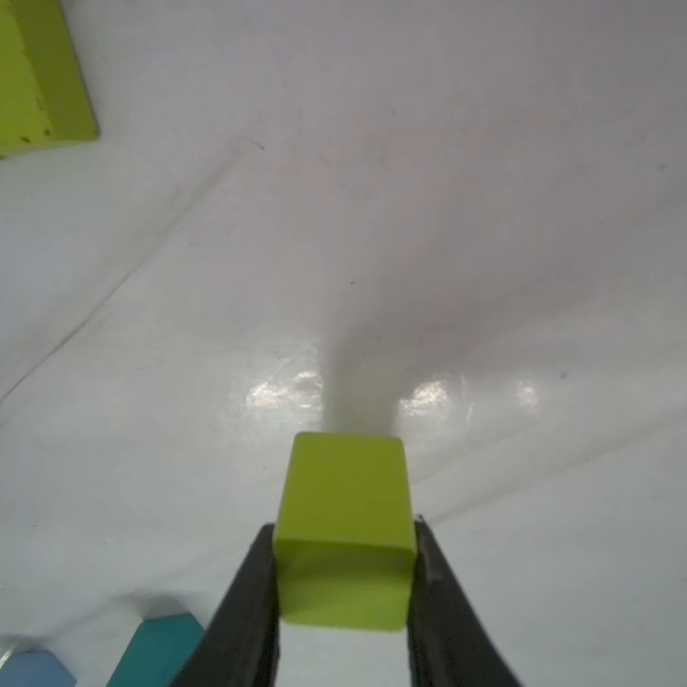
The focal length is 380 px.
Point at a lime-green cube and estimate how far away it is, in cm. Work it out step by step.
Pixel: (344, 533)
Edges: (275, 527), (414, 536)
Size in pixels = √((414 − 275)² + (536 − 527)²) = 139 px
Physical size ≈ 2.8 cm
Depth = focal length × physical size ÷ size in pixels = 380 × 2.8 ÷ 139 = 7.7 cm
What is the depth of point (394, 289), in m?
0.11
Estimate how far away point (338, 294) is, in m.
0.11
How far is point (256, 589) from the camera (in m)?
0.07
